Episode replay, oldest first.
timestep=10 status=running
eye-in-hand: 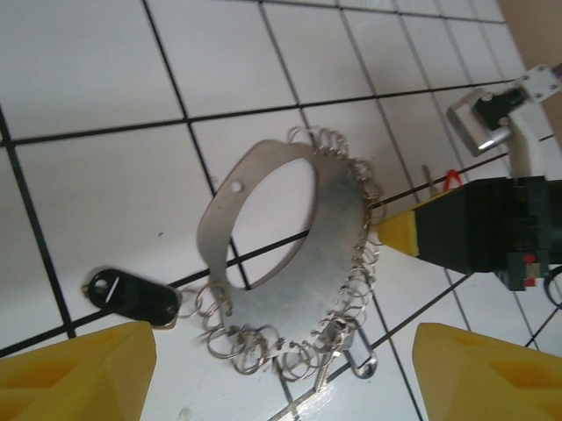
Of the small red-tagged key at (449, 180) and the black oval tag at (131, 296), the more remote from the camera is the small red-tagged key.
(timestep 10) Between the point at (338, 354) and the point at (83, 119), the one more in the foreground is the point at (83, 119).
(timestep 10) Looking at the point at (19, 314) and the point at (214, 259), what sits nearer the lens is the point at (19, 314).
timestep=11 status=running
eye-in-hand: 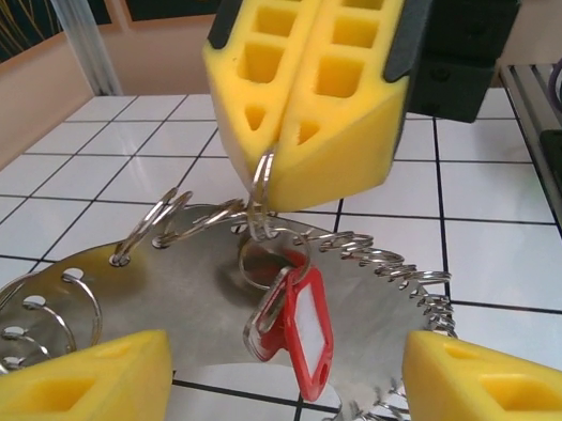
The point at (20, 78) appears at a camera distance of 67.4 cm.
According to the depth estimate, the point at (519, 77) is 61.4 cm from the camera.
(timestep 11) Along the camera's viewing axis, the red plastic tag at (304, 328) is 11.9 cm out.
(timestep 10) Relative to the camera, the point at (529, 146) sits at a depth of 21.7 cm.
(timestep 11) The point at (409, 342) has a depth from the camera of 9.1 cm.
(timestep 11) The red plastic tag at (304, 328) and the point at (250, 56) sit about 7.4 cm from each other.
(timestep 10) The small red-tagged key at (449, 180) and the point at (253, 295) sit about 25.9 cm from each other.
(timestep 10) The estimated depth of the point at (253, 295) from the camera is 22.7 cm.
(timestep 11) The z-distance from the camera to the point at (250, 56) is 10.4 cm.
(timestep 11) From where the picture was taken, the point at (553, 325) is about 30.8 cm away.
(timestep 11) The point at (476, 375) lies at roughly 7.2 cm from the camera.
